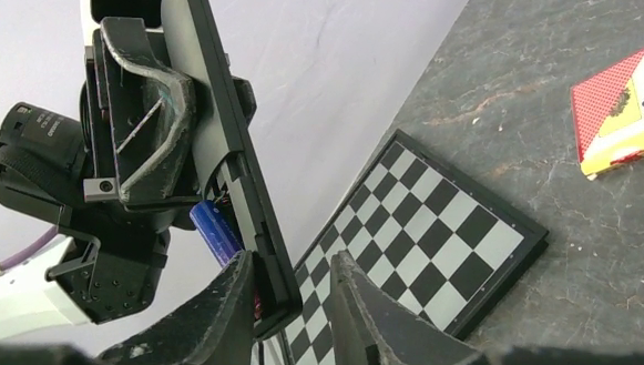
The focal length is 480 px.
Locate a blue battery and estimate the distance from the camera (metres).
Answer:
[214,229], 0.161 metres

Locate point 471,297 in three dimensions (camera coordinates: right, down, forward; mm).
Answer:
(126, 98, 407)

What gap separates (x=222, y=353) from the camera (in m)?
0.079

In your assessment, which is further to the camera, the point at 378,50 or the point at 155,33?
the point at 378,50

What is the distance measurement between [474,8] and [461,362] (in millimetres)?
723

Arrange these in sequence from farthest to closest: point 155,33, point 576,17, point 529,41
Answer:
point 529,41 > point 576,17 > point 155,33

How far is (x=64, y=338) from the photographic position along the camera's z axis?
0.723 metres

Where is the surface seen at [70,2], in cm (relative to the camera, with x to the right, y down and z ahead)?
(-33.7, -24.0, 63.2)

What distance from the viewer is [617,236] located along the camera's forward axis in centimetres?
35.4

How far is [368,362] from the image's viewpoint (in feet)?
0.228

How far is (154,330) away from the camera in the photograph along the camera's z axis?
84 mm

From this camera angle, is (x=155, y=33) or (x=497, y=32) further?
(x=497, y=32)

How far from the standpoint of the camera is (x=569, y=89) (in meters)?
0.473

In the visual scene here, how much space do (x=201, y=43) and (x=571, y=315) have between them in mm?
320

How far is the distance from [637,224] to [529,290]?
9.1 centimetres

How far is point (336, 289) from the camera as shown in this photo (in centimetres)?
11.6

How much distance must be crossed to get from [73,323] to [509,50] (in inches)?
21.21

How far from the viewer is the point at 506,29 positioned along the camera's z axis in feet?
2.007
